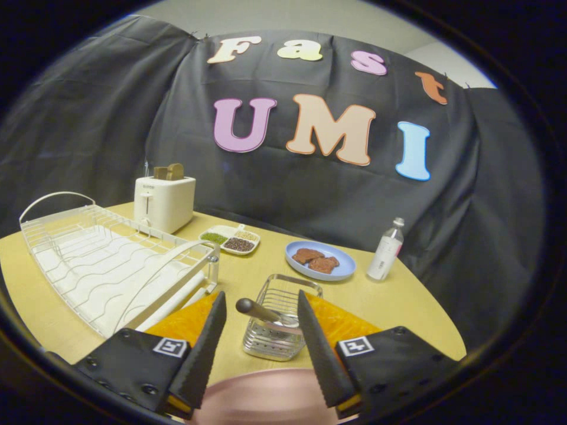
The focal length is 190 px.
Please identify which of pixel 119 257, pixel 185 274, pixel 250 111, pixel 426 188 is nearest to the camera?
pixel 185 274

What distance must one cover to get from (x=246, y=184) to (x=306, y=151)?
318 millimetres

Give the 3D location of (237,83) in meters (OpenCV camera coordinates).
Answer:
(-0.210, -0.752, 0.744)

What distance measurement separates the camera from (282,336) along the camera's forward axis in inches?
7.06

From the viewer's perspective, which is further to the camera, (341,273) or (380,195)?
(380,195)

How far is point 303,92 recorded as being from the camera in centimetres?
72.2

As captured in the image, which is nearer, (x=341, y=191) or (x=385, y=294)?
(x=385, y=294)

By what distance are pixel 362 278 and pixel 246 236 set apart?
379 mm

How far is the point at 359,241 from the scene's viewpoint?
0.805 m

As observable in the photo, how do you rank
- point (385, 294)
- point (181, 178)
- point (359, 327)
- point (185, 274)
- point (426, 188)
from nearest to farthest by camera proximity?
1. point (359, 327)
2. point (185, 274)
3. point (385, 294)
4. point (181, 178)
5. point (426, 188)

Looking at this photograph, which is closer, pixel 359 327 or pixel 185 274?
pixel 359 327

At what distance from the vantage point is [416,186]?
0.708m

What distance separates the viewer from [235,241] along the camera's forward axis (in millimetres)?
543

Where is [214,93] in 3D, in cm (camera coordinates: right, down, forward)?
(-33.5, -71.3, 76.9)

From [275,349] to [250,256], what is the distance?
1.104ft

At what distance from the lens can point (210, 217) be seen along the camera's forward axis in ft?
2.487

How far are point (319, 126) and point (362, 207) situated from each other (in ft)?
1.445

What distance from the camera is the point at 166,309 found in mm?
206

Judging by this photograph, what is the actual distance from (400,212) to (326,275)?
0.549 m

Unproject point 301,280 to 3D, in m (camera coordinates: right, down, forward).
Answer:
(0.029, 0.117, 0.274)

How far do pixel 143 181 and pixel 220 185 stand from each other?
0.471 meters

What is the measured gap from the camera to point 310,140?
0.774m

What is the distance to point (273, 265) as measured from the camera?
478 mm
